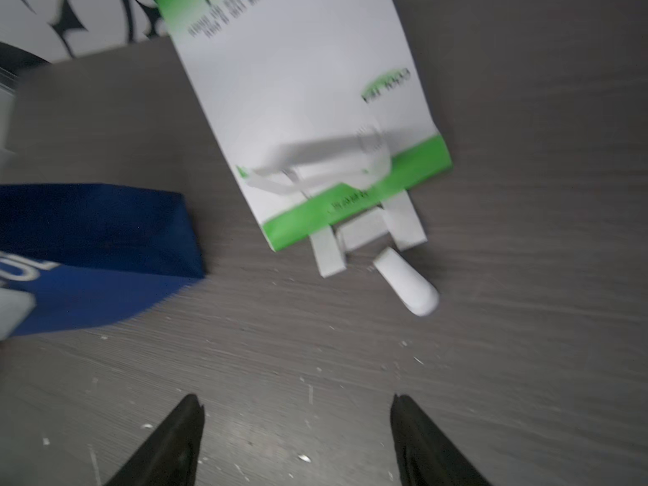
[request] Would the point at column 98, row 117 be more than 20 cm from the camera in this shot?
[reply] yes
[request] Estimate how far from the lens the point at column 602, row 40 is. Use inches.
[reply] 10 in
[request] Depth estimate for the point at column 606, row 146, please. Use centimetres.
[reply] 25 cm
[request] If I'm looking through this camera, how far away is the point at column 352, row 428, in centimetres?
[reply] 27 cm
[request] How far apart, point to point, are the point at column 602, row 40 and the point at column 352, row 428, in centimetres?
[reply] 39 cm
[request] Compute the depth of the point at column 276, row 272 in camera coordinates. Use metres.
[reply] 0.32 m
